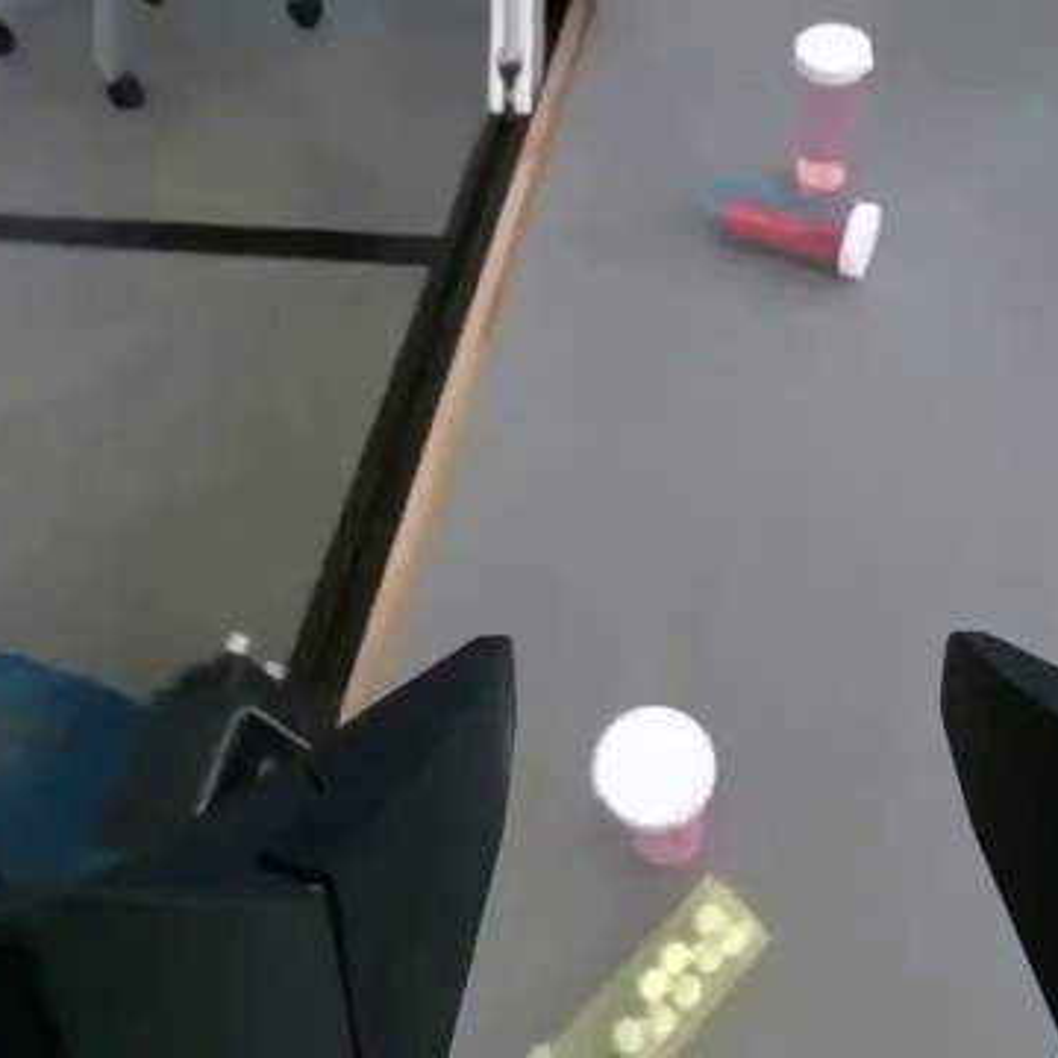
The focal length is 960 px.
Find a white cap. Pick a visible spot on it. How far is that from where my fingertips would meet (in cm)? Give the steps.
Where the fingertips would meet: pixel (748, 694), depth ≈ 10.9 cm
White cap: pixel (653, 780), depth ≈ 20.4 cm
Ahead = object depth − fingertip depth = 20.4 − 10.9 = 9.5 cm
Right of the fingertips ≈ -1.1 cm
Down from the fingertips ≈ 3.5 cm
Distance = √(ahead² + right² + down²) = √(9.5² + (-1.1)² + 3.5²) = 10.2 cm
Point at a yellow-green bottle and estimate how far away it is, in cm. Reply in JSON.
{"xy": [653, 988], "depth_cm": 23.1}
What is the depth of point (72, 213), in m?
1.599
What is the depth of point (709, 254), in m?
0.364
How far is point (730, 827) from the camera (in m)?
0.257
